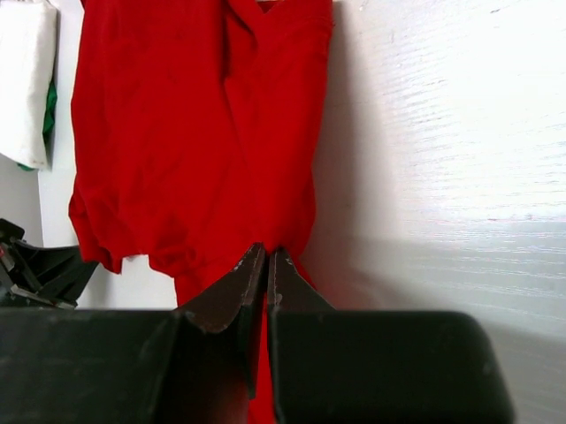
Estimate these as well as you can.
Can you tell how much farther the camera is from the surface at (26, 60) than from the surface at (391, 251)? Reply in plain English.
by 37.2 centimeters
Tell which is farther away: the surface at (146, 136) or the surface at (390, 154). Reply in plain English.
I think the surface at (146, 136).
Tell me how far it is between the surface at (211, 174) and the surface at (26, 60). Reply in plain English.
Around 49.7 centimeters, point to point.
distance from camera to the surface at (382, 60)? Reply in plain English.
It's 16.0 centimeters away.
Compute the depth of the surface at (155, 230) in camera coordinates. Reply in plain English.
About 28.9 centimeters from the camera.
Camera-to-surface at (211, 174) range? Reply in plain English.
About 25.3 centimeters from the camera.
